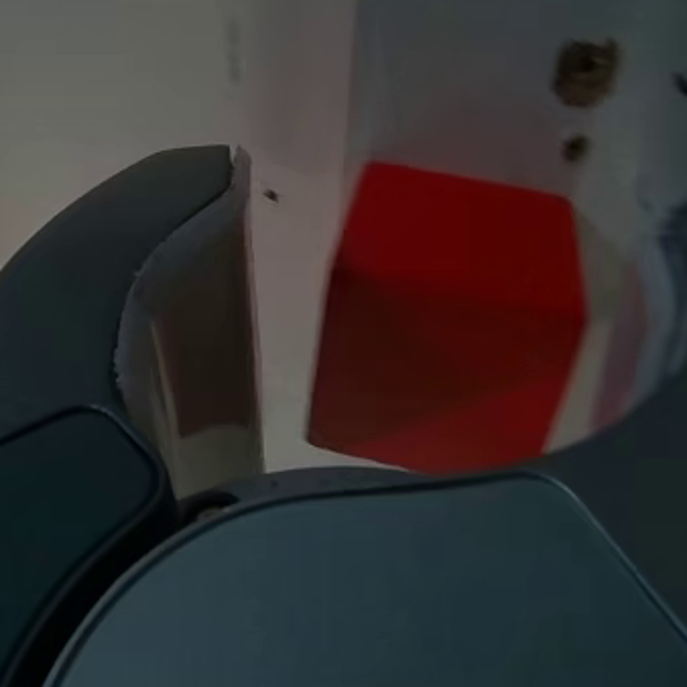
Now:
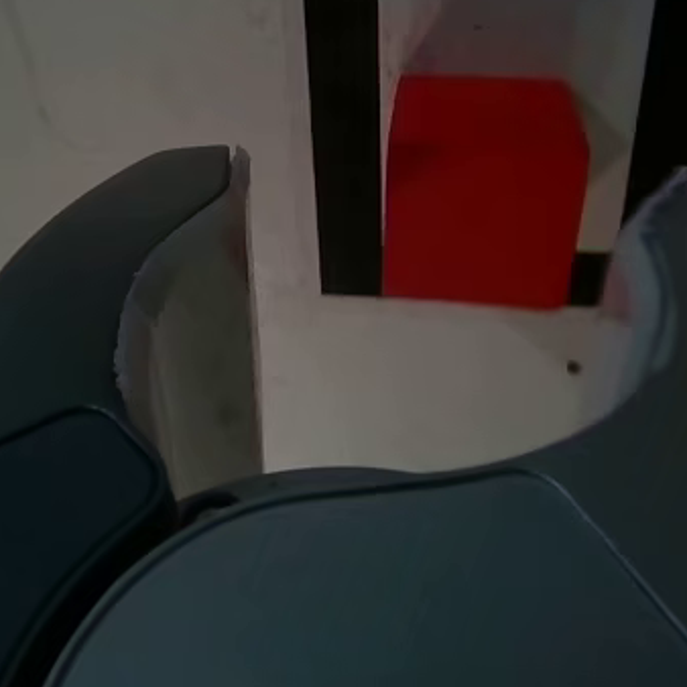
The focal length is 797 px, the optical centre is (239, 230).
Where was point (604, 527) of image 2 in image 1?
on the gripper
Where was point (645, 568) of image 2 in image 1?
on the gripper
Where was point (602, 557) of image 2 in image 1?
on the gripper
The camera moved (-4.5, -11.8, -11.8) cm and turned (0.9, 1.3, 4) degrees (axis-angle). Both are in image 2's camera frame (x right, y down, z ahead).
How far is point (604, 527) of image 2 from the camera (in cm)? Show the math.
Same point in image 1: it moves with the camera, so can't triangulate
Depth by eye ≈ 5.7 cm
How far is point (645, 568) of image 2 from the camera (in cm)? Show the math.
Same point in image 1: it moves with the camera, so can't triangulate
Depth by eye ≈ 5.4 cm
